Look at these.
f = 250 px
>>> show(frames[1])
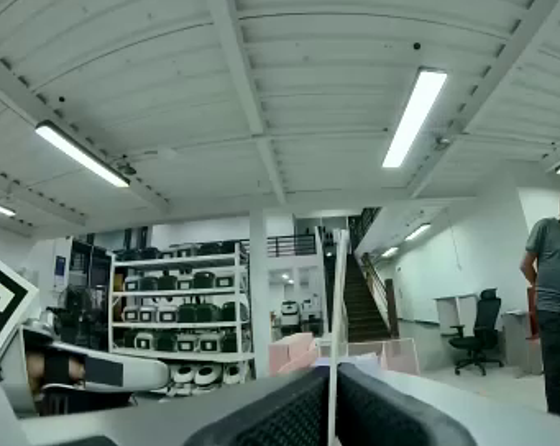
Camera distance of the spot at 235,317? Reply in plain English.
It's about 3.12 m away.
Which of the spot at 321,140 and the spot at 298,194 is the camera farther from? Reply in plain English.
The spot at 298,194, it's more distant.
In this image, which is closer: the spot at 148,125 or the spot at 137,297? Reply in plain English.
The spot at 148,125, it seems.
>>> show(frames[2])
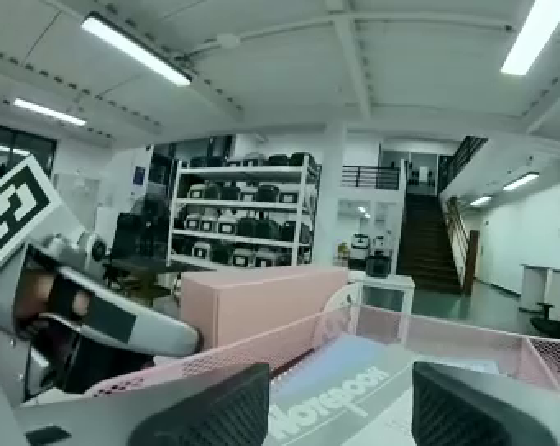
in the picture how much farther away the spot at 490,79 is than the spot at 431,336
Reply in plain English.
About 1.46 m.
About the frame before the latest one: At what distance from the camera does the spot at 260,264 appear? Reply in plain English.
3.62 m.
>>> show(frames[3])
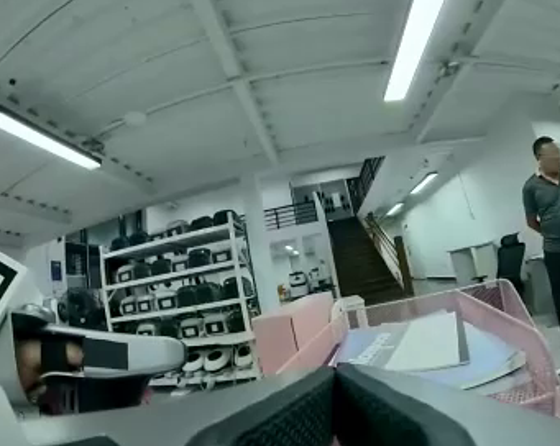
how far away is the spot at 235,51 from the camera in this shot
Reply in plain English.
1.77 m.
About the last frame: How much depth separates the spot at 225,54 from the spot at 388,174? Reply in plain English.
My estimate is 2.77 m.
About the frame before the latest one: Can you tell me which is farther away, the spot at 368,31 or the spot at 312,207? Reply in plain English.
That would be the spot at 312,207.
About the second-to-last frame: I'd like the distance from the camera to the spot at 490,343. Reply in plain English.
0.20 m or so.
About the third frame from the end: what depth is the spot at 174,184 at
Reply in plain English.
The spot at 174,184 sits about 3.52 m away.
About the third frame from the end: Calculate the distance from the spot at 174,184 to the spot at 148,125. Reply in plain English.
roughly 1.23 m
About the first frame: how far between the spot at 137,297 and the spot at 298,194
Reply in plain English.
My estimate is 3.00 m.
